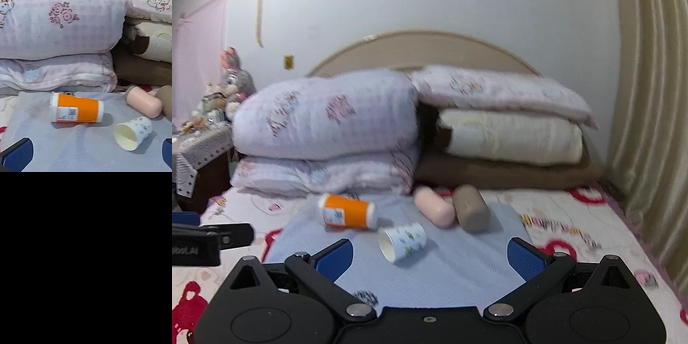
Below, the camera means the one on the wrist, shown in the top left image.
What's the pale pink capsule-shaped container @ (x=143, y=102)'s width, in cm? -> 6.0 cm
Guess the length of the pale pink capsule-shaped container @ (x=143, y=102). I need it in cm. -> 11.7 cm
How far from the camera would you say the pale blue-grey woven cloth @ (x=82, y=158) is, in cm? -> 42.4 cm
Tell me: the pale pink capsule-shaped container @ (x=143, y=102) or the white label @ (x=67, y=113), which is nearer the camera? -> The white label
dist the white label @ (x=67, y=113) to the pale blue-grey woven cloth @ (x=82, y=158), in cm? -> 11.9 cm
